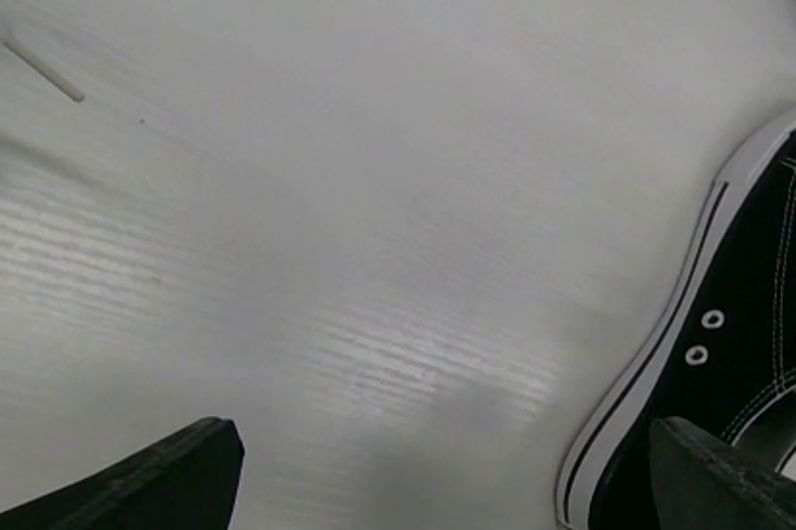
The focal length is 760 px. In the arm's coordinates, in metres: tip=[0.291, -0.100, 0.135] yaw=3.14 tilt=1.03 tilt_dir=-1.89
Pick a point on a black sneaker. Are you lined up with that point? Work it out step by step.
Black sneaker: at (760, 344)
Going straight down, the gripper lands at: (288, 417)
Error right in the image ~ 0.174 m
Error up in the image ~ 0.027 m
Image right, in the arm's axes = (cos(yaw), sin(yaw)) = (cos(3.14), sin(3.14)) = (-1.000, 0.002)
Image up, in the arm's axes = (-sin(yaw), cos(yaw)) = (-0.002, -1.000)
Move = error right * image right + error up * image up = 0.174 * (-1.000, 0.002) + 0.027 * (-0.002, -1.000) = (-0.174, -0.027) m
Goal = tip + move = (0.291, -0.100) + (-0.174, -0.027) = (0.117, -0.127) m
Distance to move = sqrt((-0.174)**2 + (-0.027)**2) = 0.176 m
Lined up (within 0.02 m)? 0.176 >= 0.02, so no
